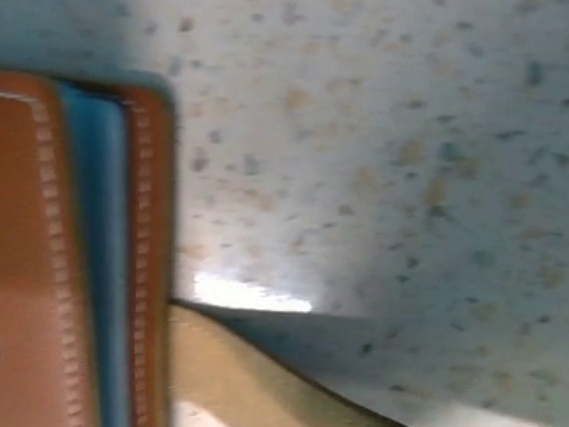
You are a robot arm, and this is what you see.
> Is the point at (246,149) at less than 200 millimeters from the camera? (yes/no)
yes
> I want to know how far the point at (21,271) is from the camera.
around 104 millimeters
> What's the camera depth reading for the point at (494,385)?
around 100 millimeters
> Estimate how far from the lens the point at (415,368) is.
around 105 millimeters
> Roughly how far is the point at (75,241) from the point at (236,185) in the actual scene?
around 28 millimeters
